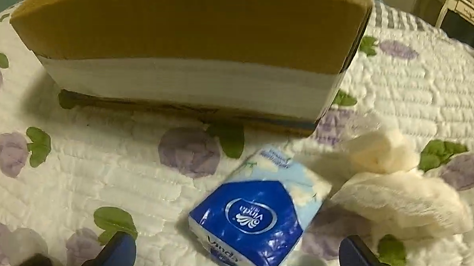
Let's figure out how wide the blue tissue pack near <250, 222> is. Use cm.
5.1 cm
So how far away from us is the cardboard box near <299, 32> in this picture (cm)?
9.1 cm
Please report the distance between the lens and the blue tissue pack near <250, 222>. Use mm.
120 mm
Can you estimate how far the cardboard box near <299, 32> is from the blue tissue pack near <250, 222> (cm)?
9.2 cm
